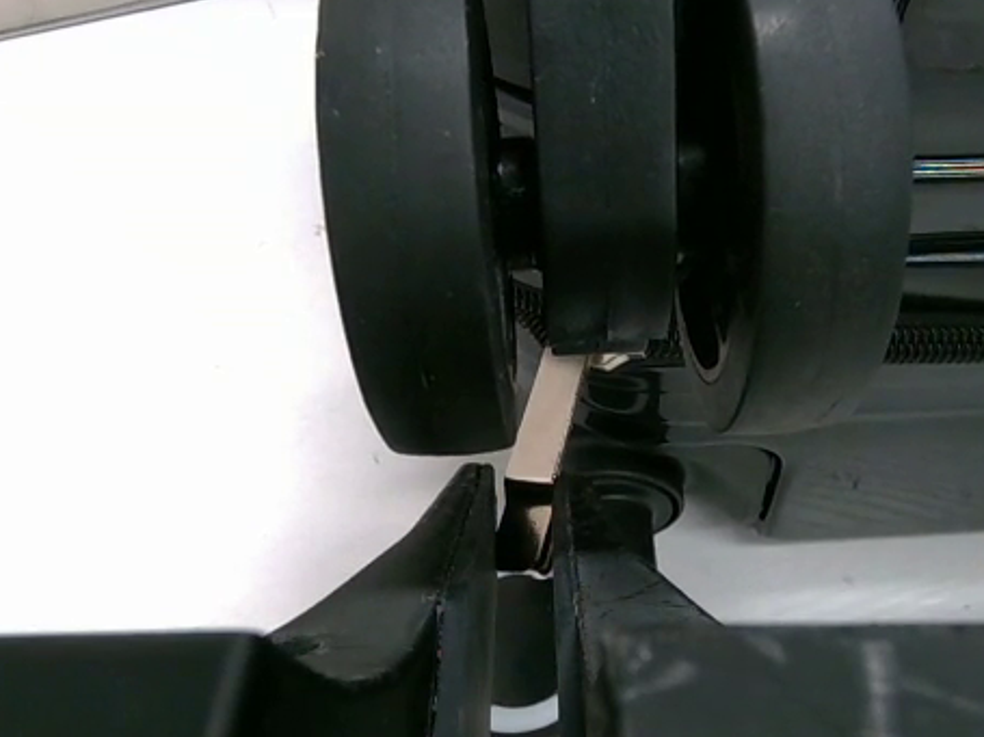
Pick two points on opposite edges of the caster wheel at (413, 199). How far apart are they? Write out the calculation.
Actual size: about 1.8 cm
Endpoints: (325, 206), (489, 193)
Apparent size = sqrt((489 - 325)^2 + (206 - 193)^2) = 165 px
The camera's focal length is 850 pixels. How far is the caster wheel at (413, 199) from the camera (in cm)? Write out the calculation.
Depth = focal length * actual size / apparent size = 850 * 1.8 / 165 = 9.3 cm
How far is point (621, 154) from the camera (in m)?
0.094
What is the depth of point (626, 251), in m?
0.100
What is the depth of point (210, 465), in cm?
29.6
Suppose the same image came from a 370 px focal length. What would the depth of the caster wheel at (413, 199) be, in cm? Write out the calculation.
Depth = focal length * actual size / apparent size = 370 * 1.8 / 165 = 4.0 cm
